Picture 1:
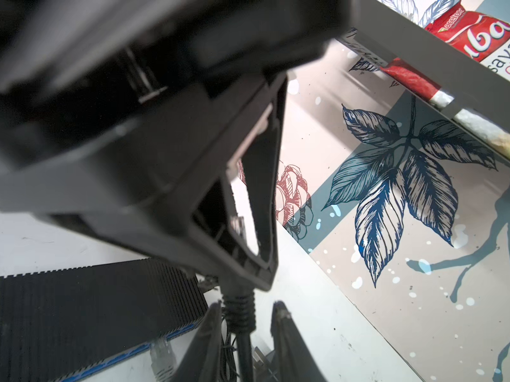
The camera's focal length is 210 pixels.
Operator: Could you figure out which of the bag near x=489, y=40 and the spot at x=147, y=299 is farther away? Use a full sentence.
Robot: As for the bag near x=489, y=40 and the spot at x=147, y=299, the farther away is the bag near x=489, y=40.
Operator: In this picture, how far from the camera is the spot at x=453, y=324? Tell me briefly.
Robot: The camera is separated from the spot at x=453, y=324 by 44.0cm.
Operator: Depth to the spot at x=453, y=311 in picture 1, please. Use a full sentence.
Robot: The range from the camera to the spot at x=453, y=311 in picture 1 is 43.9cm.
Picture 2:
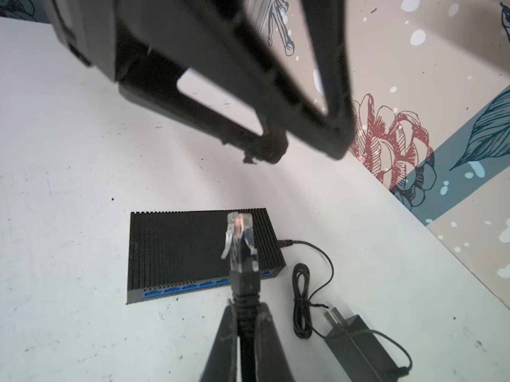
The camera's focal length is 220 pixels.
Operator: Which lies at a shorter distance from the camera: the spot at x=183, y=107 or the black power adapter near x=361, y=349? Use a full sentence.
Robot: Of the spot at x=183, y=107 and the black power adapter near x=361, y=349, the one in front from the camera's view is the spot at x=183, y=107.
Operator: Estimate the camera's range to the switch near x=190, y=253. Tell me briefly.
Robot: Measured from the camera, the switch near x=190, y=253 is 19.7cm away.
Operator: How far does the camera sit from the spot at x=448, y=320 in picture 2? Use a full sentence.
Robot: The camera is separated from the spot at x=448, y=320 in picture 2 by 29.8cm.
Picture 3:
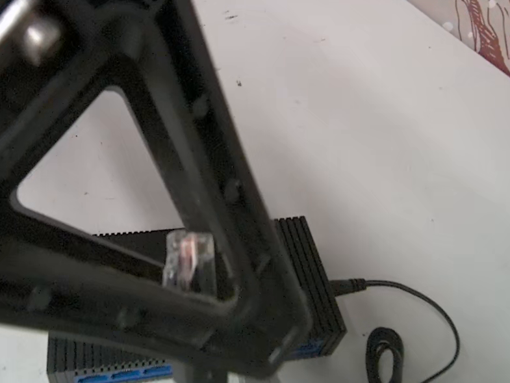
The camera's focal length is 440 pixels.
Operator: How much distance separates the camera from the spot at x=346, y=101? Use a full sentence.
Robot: Looking through the camera, the spot at x=346, y=101 is about 38.0cm away.
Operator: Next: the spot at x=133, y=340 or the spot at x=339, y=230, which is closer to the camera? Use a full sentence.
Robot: Of the spot at x=133, y=340 and the spot at x=339, y=230, nearest the camera position is the spot at x=133, y=340.
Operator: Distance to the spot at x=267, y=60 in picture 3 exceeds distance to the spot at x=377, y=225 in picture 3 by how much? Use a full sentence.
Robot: Subtracting the depth of the spot at x=377, y=225 in picture 3 from that of the spot at x=267, y=60 in picture 3 gives 9.3cm.
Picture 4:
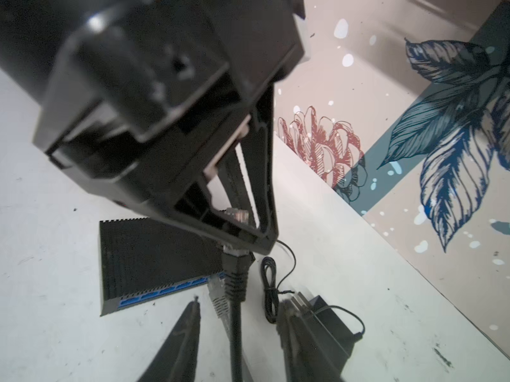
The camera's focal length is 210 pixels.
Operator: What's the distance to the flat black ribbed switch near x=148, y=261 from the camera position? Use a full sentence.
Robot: The range from the camera to the flat black ribbed switch near x=148, y=261 is 17.9cm.
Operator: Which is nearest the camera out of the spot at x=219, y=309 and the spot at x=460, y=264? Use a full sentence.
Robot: The nearer to the camera, of the spot at x=219, y=309 and the spot at x=460, y=264, is the spot at x=219, y=309.
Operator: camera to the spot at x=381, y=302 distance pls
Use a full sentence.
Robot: The estimated depth of the spot at x=381, y=302 from the camera is 32.9cm.
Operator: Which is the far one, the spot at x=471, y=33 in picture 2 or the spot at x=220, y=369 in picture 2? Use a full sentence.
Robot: From the camera's viewpoint, the farther of the spot at x=471, y=33 in picture 2 and the spot at x=220, y=369 in picture 2 is the spot at x=471, y=33 in picture 2.
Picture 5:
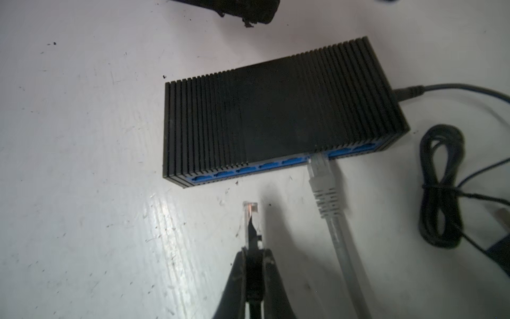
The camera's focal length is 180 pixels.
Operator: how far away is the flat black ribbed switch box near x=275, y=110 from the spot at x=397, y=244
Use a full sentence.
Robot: distance from the spot at x=397, y=244 to the flat black ribbed switch box near x=275, y=110 is roughly 10.1cm
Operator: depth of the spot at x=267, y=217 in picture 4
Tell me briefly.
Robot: The depth of the spot at x=267, y=217 in picture 4 is 11.0cm.
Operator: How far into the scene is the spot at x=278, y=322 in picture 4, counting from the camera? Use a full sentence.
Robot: The spot at x=278, y=322 in picture 4 appears at a camera distance of 10.1cm.
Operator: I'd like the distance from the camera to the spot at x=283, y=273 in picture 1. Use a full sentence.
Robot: The spot at x=283, y=273 in picture 1 is at a depth of 37.7cm.
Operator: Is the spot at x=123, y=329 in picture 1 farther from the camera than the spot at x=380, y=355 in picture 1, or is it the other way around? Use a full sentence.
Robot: Between the spot at x=123, y=329 in picture 1 and the spot at x=380, y=355 in picture 1, the object deeper in the scene is the spot at x=380, y=355 in picture 1.
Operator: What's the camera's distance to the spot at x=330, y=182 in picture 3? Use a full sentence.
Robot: The z-distance from the camera to the spot at x=330, y=182 in picture 3 is 31.8cm.
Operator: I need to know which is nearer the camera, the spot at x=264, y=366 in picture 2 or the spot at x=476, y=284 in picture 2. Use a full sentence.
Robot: Of the spot at x=264, y=366 in picture 2 and the spot at x=476, y=284 in picture 2, the lower depth value goes to the spot at x=264, y=366 in picture 2.
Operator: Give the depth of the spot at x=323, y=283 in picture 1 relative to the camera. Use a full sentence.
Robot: The depth at the spot at x=323, y=283 in picture 1 is 44.3cm.
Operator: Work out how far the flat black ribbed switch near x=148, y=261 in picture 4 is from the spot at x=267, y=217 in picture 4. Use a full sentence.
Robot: The straight-line distance between the flat black ribbed switch near x=148, y=261 in picture 4 and the spot at x=267, y=217 in picture 4 is 12.7cm.
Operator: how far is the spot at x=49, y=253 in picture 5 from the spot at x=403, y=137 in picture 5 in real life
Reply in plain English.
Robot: Straight-line distance, the spot at x=403, y=137 in picture 5 to the spot at x=49, y=253 in picture 5: 25.8cm.
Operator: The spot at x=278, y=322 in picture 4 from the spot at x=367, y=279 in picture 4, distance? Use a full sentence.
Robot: The direct distance between the spot at x=278, y=322 in picture 4 and the spot at x=367, y=279 in picture 4 works out to 30.4cm.
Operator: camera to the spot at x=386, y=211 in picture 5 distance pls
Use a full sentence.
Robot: Along the camera's viewing axis, the spot at x=386, y=211 in picture 5 is 10.8cm out.
